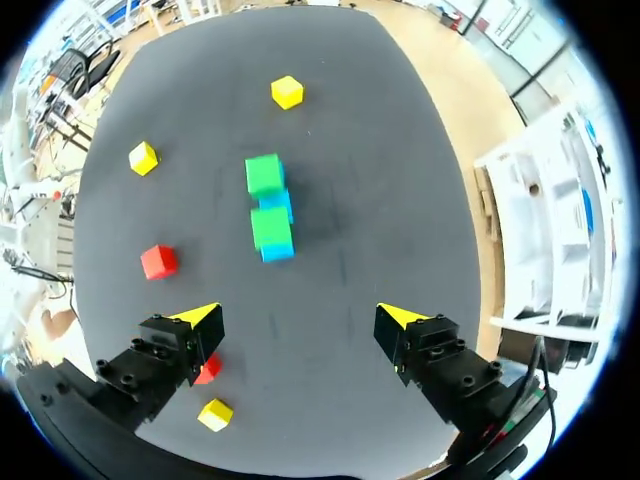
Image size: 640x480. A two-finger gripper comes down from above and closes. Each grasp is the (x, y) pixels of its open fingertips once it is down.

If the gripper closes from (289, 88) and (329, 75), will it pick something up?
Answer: No

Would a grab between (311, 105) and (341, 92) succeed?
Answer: No

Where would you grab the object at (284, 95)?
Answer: [[269, 109], [310, 89]]

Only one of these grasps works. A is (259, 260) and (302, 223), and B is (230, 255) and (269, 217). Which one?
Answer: A

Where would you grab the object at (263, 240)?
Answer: [[248, 239], [303, 236]]

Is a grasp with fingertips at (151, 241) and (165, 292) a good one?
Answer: Yes

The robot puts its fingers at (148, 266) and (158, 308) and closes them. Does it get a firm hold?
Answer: No

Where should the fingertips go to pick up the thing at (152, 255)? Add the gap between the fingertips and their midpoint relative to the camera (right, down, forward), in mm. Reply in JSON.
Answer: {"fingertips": [[147, 240], [179, 292]], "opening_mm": 79, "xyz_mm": [-172, 39, 206]}

